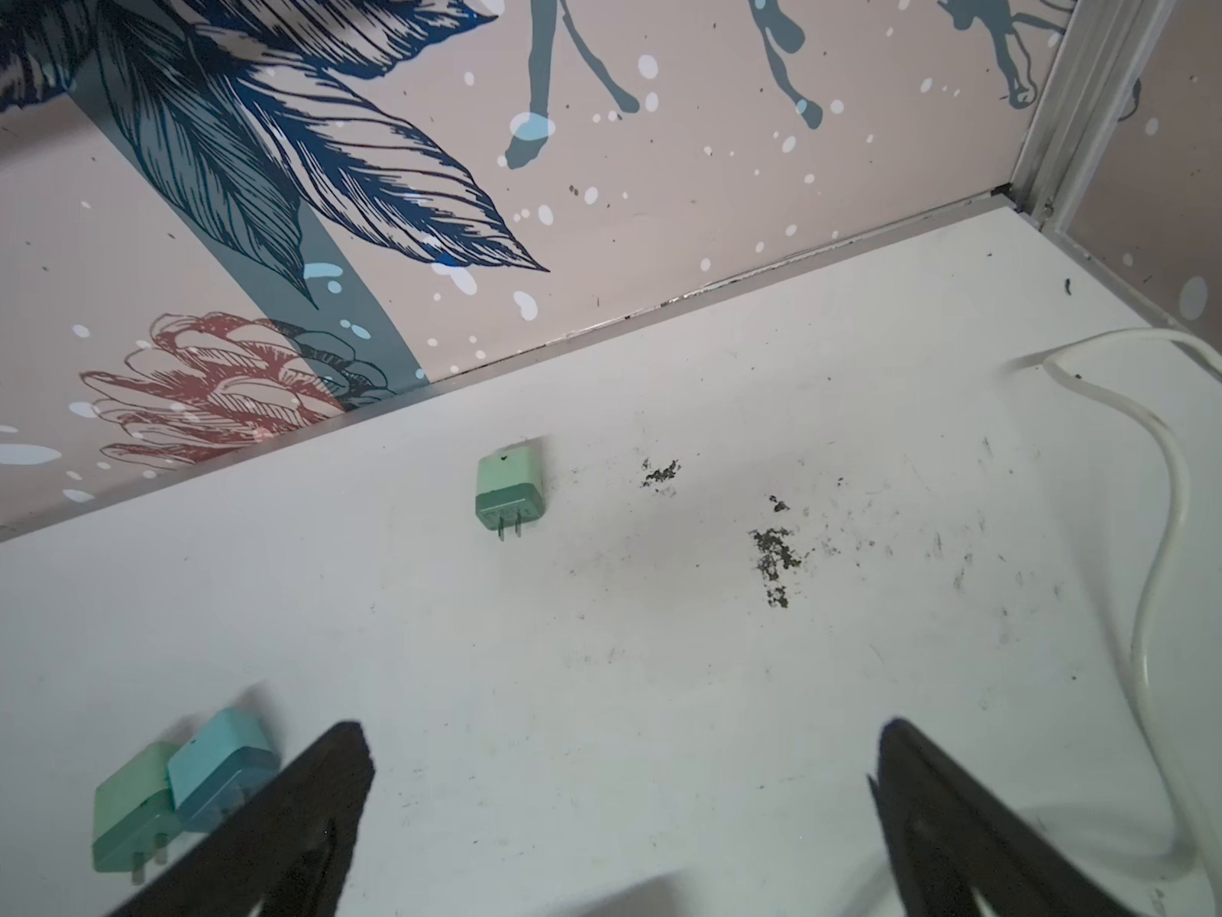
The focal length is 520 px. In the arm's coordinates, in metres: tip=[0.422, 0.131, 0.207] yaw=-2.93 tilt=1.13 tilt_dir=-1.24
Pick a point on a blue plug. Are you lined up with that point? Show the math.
Blue plug: at (224, 766)
Going straight down, the gripper lands at: (717, 818)
Error right in the image ≈ -0.265 m
Error up in the image ≈ 0.027 m
Image right, in the arm's axes = (cos(yaw), sin(yaw)) = (cos(-2.93), sin(-2.93)) = (-0.978, -0.210)
Image up, in the arm's axes = (-sin(yaw), cos(yaw)) = (0.210, -0.978)
Move = error right × image right + error up × image up = -0.265 × (-0.978, -0.210) + 0.027 × (0.210, -0.978) = (0.265, 0.029) m
Target = tip + move = (0.422, 0.131) + (0.265, 0.029) = (0.687, 0.160) m
Length of the move = √(0.265² + 0.029²) = 0.267 m
Lined up (within 0.02 m)? 0.267 ≥ 0.02, so no
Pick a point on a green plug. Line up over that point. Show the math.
Green plug: at (509, 472)
Going straight down, the gripper lands at: (717, 818)
Error right in the image ≈ -0.116 m
Error up in the image ≈ 0.185 m
Image right, in the arm's axes = (cos(yaw), sin(yaw)) = (cos(-2.93), sin(-2.93)) = (-0.978, -0.210)
Image up, in the arm's axes = (-sin(yaw), cos(yaw)) = (0.210, -0.978)
Move = error right × image right + error up × image up = -0.116 × (-0.978, -0.210) + 0.185 × (0.210, -0.978) = (0.152, -0.157) m
Target = tip + move = (0.422, 0.131) + (0.152, -0.157) = (0.574, -0.026) m
Length of the move = √(0.152² + (-0.157)²) = 0.219 m
Lined up before the move (within 0.02 m)? 0.219 ≥ 0.02, so no
